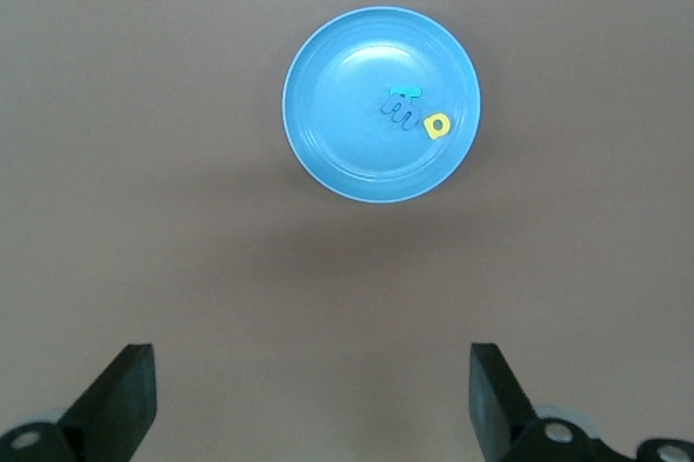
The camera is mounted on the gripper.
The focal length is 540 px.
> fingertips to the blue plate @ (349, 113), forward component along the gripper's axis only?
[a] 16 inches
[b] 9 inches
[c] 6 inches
a
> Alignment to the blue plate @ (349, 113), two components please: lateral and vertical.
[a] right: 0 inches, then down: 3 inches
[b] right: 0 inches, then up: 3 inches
b
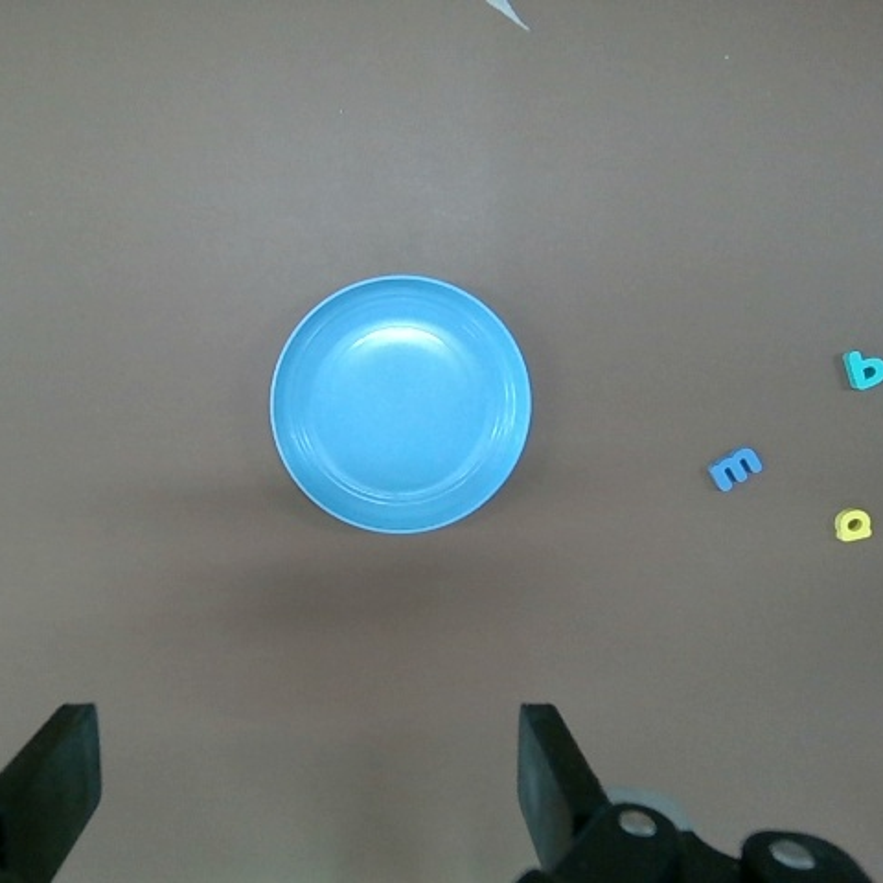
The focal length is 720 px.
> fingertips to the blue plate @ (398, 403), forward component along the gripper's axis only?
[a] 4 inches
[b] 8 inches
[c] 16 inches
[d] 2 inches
c
